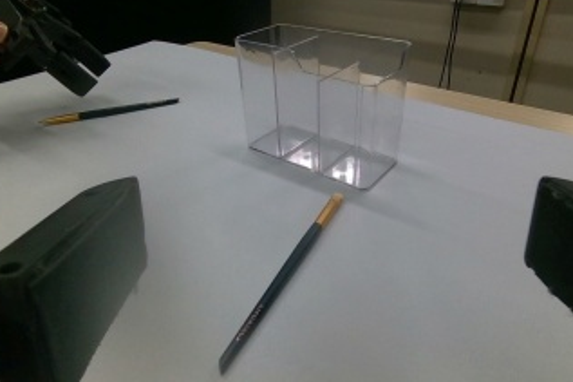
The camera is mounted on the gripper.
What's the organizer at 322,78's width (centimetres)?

approx. 13.3 cm

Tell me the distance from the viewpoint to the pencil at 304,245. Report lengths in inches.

approx. 9.7 in

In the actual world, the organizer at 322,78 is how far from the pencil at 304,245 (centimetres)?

approx. 11.5 cm

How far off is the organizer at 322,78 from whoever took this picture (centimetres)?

approx. 27.4 cm

